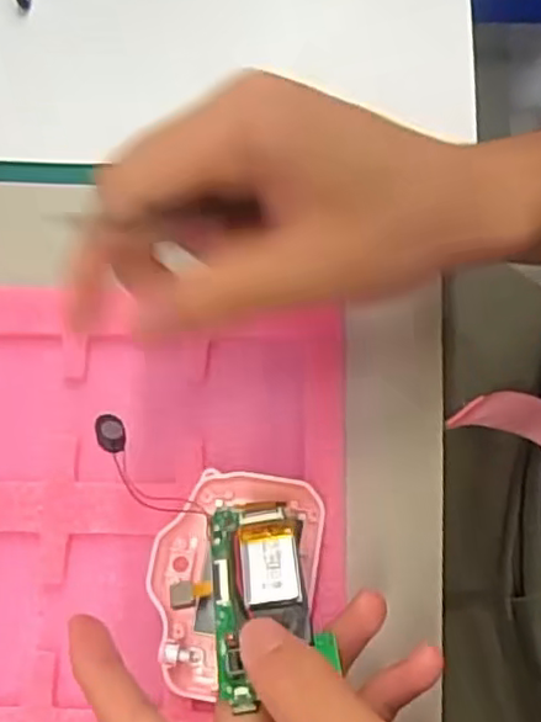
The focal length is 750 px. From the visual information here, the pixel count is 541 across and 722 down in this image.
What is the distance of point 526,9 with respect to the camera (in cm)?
118.3

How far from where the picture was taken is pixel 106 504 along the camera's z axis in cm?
29.7

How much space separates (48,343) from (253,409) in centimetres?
9.5

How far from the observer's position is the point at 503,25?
122.0cm

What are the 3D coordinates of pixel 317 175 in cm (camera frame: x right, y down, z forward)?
(1.4, -5.6, 23.3)

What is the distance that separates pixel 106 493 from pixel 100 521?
0.46 inches

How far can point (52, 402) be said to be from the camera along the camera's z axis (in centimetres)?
31.8

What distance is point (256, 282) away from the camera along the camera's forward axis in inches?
9.50

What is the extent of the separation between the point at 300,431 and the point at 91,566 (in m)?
0.102

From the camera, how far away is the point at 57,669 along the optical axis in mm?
275

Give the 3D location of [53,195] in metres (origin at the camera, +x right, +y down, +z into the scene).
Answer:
(-0.106, -0.079, 0.369)

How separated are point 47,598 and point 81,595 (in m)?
0.013

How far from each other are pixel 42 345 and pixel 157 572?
0.116 m

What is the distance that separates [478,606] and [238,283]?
1.010ft

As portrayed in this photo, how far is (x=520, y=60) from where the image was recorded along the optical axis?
1.323 meters

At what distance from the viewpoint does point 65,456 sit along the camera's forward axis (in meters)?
0.306

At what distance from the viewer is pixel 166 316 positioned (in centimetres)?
24.7

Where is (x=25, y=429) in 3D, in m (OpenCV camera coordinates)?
(-0.104, 0.030, 0.314)
